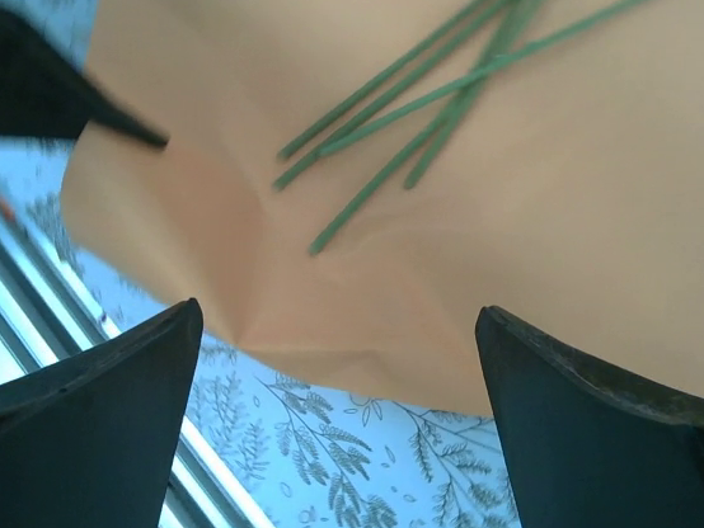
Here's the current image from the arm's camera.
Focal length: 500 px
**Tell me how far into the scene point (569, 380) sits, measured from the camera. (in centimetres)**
9 cm

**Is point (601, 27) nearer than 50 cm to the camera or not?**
Yes

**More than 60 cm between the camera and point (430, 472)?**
No

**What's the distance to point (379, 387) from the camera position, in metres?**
0.26 m

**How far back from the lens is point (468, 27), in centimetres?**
29 cm

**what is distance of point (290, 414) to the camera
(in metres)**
0.26 m

